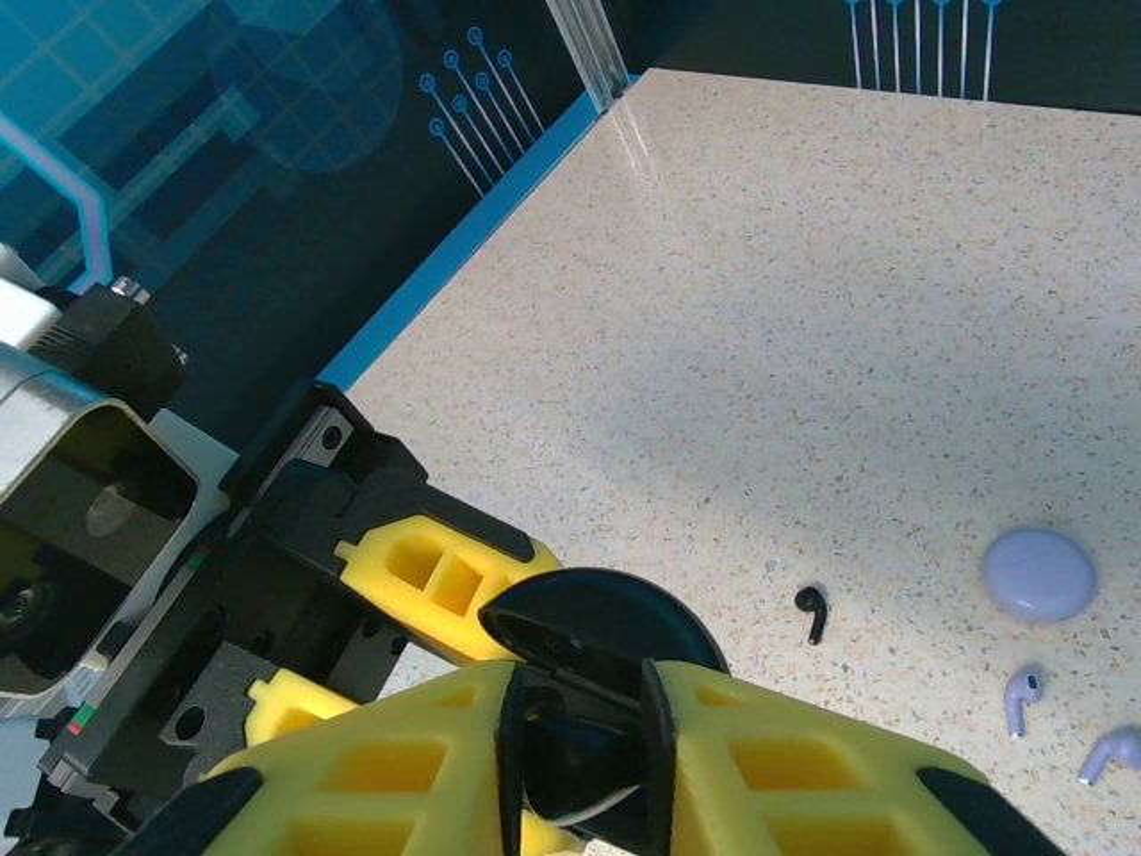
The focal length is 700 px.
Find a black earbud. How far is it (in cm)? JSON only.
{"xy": [810, 598], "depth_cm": 40.5}
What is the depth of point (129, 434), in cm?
11.6
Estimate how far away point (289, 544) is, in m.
0.140
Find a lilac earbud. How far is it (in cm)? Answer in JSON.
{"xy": [1024, 687], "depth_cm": 33.3}
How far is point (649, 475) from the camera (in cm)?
50.0
